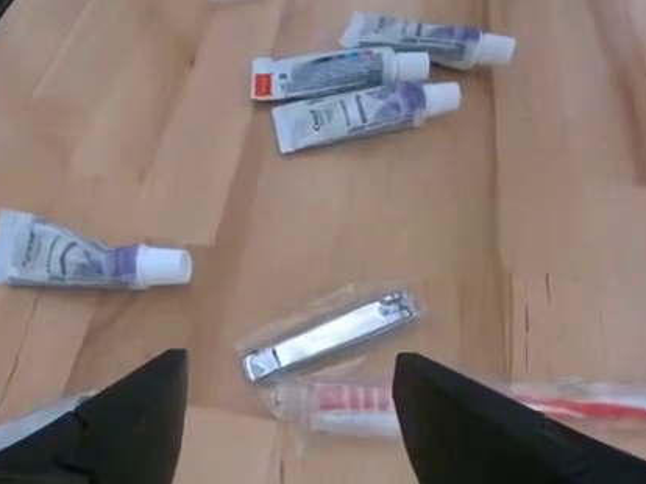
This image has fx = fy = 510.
Would a sideways shift to the camera's left take the gripper toward or away from the red-bristled toothbrush at pixel (612, 411)?
=> away from
When a scanner sweeps this picture from top to bottom, does it reach the red-bristled toothbrush at pixel (612, 411) earlier than the wrapped nail clipper at pixel (328, 333)?
=> no
Sweeping the gripper from the image's left edge toward its right edge, which object does it meet first, the red-bristled toothbrush at pixel (612, 411) or the wrapped nail clipper at pixel (328, 333)?
=> the wrapped nail clipper
